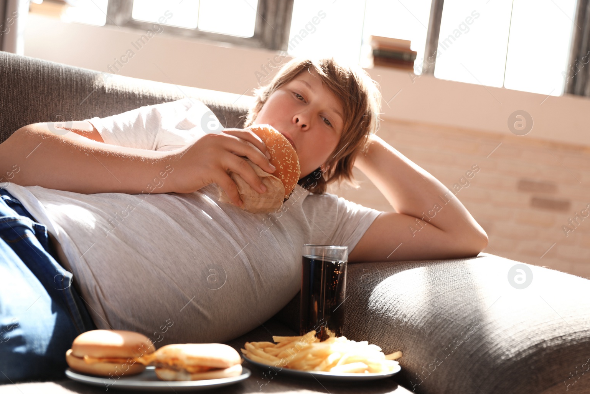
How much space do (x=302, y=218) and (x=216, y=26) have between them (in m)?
2.09

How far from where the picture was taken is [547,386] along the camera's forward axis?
79cm

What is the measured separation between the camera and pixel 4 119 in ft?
4.20

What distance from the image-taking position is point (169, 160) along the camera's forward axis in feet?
3.62

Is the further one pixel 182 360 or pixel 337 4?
pixel 337 4

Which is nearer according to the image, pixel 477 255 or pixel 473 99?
pixel 477 255

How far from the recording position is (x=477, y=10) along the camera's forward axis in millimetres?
3241

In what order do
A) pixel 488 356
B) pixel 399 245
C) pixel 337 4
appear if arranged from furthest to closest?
1. pixel 337 4
2. pixel 399 245
3. pixel 488 356

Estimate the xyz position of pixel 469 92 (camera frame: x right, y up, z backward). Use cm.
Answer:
(106, 63, -292)

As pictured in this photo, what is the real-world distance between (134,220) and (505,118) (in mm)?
2585

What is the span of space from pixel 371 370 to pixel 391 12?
2775 millimetres

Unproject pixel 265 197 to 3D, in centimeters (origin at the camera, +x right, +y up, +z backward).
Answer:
(-7, 0, -112)

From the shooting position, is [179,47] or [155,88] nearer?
[155,88]

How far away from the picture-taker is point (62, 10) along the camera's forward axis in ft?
8.46

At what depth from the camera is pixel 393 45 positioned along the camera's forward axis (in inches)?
115

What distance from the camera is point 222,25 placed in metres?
3.02

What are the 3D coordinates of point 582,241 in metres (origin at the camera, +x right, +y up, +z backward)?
(1.86, -0.29, -3.11)

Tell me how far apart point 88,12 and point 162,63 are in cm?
63

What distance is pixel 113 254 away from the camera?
3.16 ft

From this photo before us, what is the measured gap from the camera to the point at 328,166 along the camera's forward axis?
1.53 metres

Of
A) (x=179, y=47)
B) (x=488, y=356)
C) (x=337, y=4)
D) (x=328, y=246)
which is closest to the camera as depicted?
(x=488, y=356)

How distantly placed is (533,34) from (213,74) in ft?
7.21

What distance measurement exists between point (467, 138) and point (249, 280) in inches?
91.2
